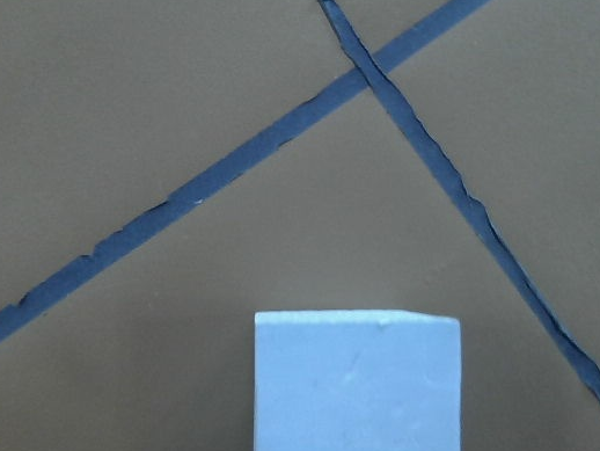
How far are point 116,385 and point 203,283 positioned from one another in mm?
50

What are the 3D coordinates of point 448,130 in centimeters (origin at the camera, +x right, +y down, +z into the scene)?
(6.0, -3.9, 22.1)

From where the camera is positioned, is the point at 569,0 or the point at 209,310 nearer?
the point at 209,310

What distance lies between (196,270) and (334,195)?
6.1cm

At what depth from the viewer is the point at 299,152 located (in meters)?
0.215

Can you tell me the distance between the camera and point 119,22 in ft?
0.708

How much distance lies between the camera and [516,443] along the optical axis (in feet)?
0.684

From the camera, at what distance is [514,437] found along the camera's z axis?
0.209m

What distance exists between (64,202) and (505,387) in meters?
0.186

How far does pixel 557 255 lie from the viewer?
0.717 ft

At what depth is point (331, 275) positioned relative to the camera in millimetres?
210

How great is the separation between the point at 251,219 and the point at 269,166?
0.022m

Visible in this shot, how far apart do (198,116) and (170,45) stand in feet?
0.100

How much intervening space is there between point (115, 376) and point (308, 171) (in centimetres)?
10.8

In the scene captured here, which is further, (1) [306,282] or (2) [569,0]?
(2) [569,0]

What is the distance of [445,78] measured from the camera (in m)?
0.223

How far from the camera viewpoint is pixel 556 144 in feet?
0.734

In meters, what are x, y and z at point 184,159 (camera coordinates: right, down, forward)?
(-0.045, -0.026, 0.211)

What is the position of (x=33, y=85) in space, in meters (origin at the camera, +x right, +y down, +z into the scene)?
(-0.103, -0.054, 0.210)

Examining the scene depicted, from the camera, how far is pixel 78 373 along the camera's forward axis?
0.199m

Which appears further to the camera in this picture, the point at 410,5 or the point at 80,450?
the point at 410,5
